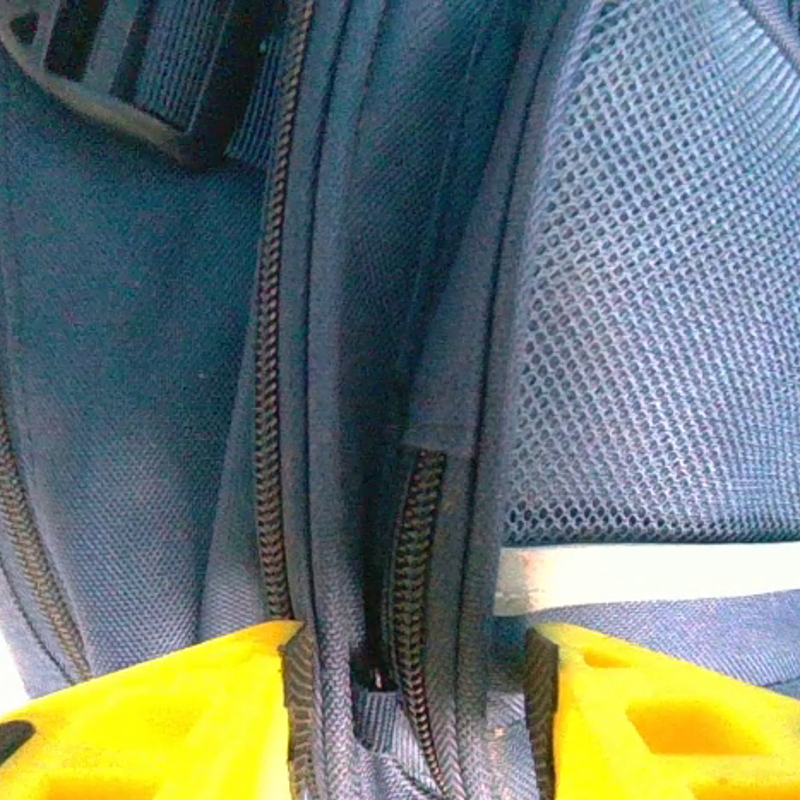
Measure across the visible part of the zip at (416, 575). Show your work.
Physical span ≈ 4.0 cm
Edges: (415, 459), (418, 740)
Apparent span = √((418 − 415)² + (740 − 459)²) = 281 px
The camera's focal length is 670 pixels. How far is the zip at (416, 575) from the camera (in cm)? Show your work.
Depth = focal length × physical span ÷ apparent span = 670 × 4.0 ÷ 281 = 9.5 cm
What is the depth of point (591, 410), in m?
0.094
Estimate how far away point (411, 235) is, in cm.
9.3
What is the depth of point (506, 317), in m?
0.086
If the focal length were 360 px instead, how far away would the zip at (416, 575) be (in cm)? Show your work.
Depth = focal length × physical span ÷ apparent span = 360 × 4.0 ÷ 281 = 5.1 cm
